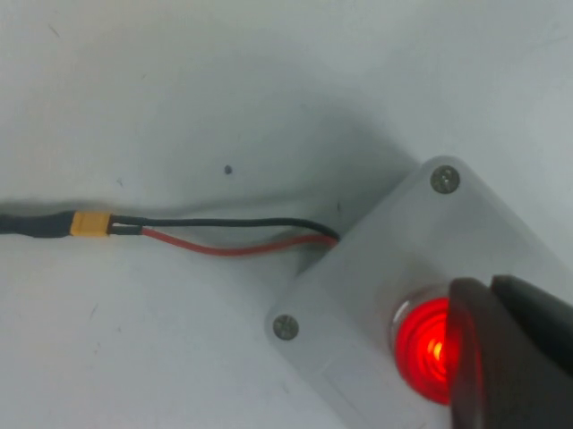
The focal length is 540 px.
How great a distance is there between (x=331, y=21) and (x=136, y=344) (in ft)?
0.52

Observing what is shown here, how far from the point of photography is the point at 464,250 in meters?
0.15

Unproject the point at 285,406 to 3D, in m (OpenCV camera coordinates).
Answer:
(0.002, 0.077, 0.224)

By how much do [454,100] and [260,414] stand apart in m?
0.15

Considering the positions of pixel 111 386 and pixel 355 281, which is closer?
pixel 355 281

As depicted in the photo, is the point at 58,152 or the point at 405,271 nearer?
the point at 405,271

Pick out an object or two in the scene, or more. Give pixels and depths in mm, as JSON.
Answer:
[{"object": "red cap", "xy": [428, 349], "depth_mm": 135}]

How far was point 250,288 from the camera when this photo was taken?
0.741 ft

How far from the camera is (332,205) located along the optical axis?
0.22 m

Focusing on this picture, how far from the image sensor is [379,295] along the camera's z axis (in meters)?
0.15

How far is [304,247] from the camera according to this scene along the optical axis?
0.22 meters

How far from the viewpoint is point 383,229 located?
0.15 m

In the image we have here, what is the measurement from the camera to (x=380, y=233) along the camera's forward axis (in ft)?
0.50

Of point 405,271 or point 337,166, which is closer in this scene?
point 405,271

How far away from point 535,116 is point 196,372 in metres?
0.17

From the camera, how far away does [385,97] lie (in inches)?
8.45

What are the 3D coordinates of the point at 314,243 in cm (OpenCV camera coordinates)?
(1.4, 0.9, 22.0)

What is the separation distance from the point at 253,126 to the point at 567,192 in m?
0.12
